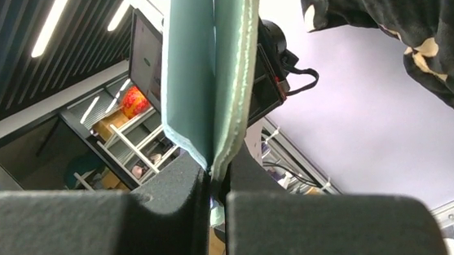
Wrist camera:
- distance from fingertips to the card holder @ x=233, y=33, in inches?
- About 2.2 inches from the card holder @ x=233, y=33.
